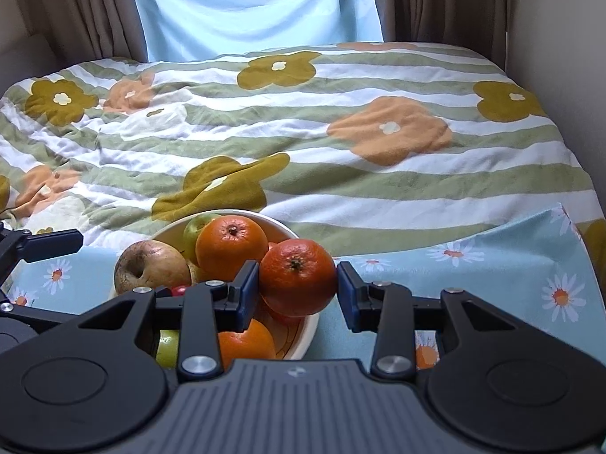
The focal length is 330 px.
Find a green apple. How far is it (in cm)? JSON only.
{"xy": [189, 232], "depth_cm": 29.8}
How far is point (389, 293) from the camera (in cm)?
9.3
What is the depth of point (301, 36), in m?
1.394
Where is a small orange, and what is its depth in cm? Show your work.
Location: (230, 240)
Edges: (199, 265), (259, 225)
Apparent size = sqrt((259 - 199)^2 + (265 - 225)^2) = 72 px
True size: about 5.8 cm
Depth = focal length * true size / apparent size = 330 * 5.8 / 72 = 26.6 cm
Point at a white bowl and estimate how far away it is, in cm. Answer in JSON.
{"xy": [292, 341], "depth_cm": 24.7}
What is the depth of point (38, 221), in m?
0.674
